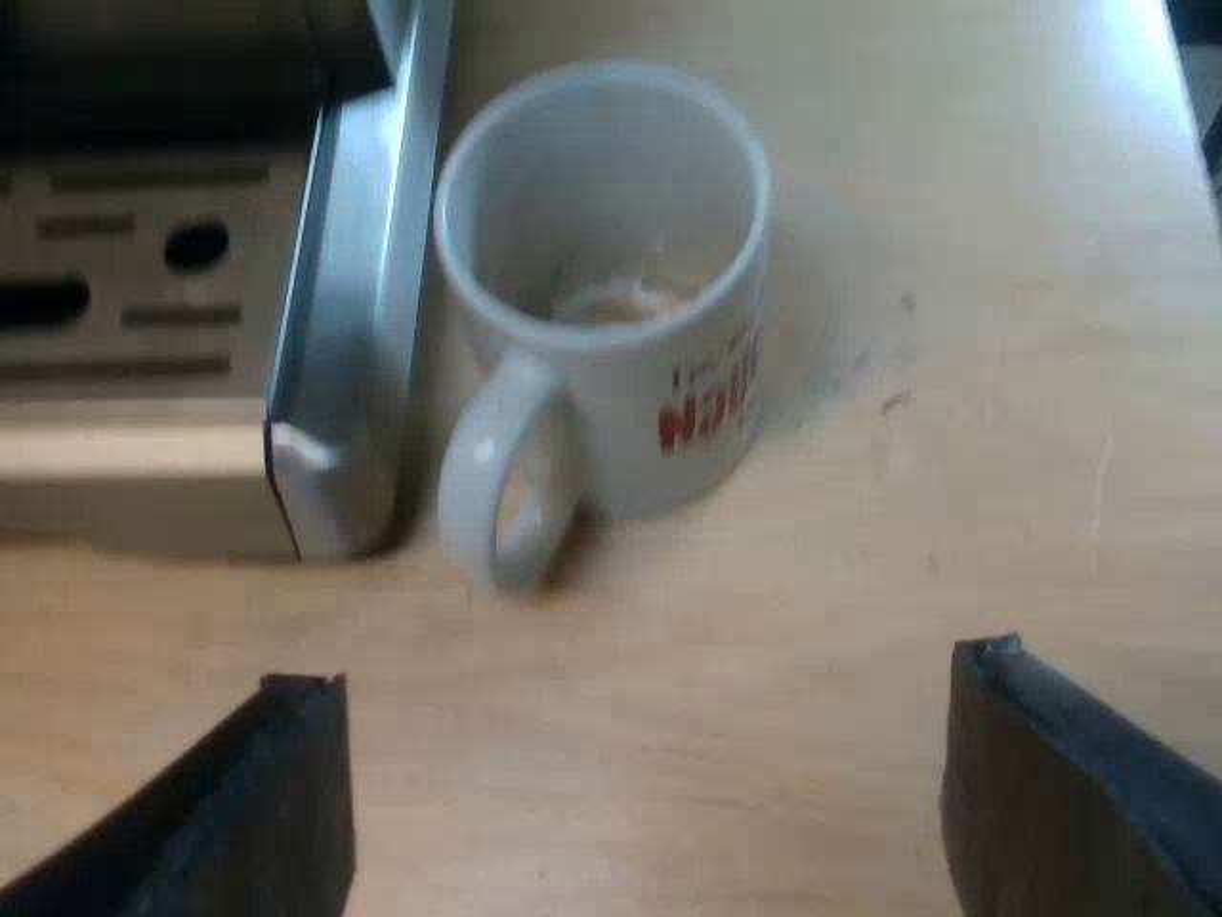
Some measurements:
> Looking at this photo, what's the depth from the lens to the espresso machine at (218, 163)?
approximately 35.2 cm
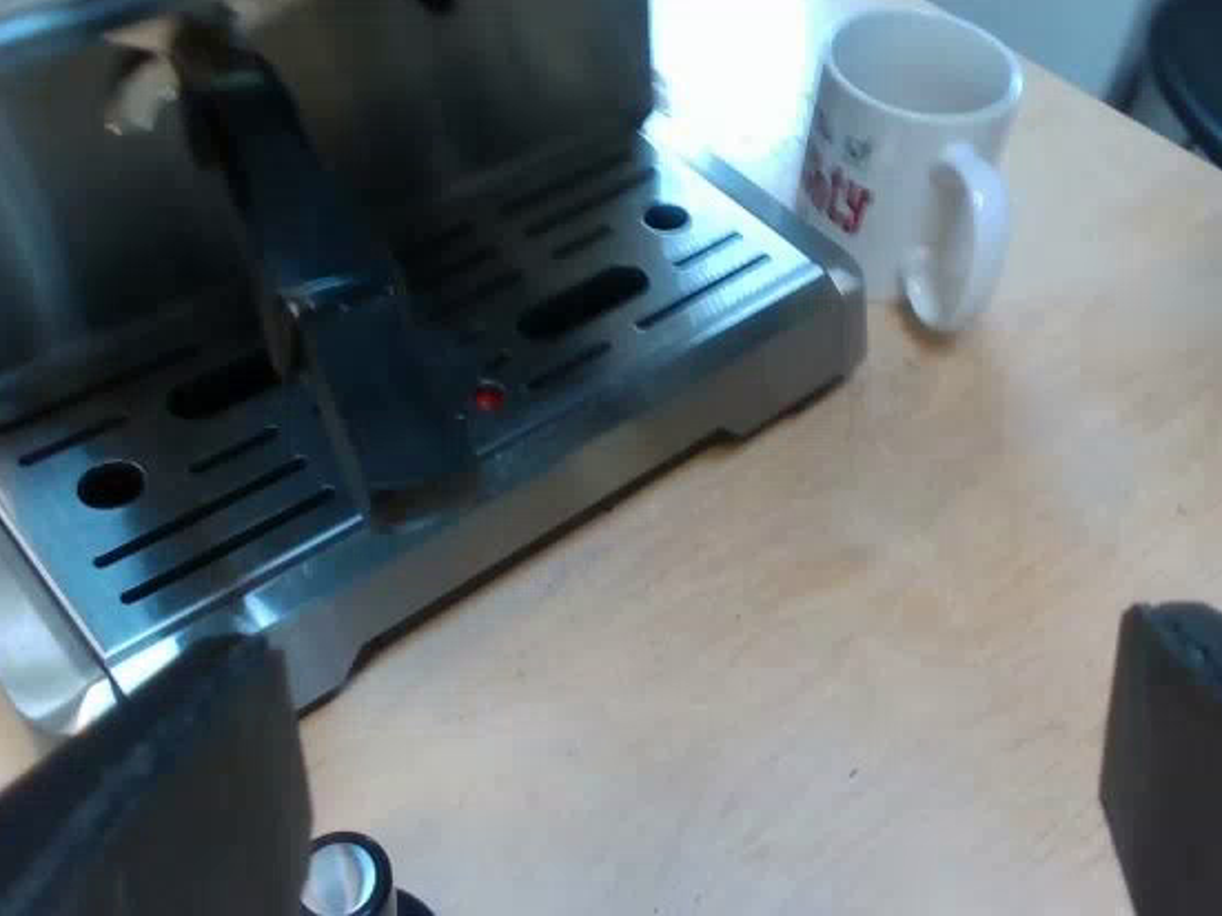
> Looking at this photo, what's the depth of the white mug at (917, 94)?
approximately 58.2 cm
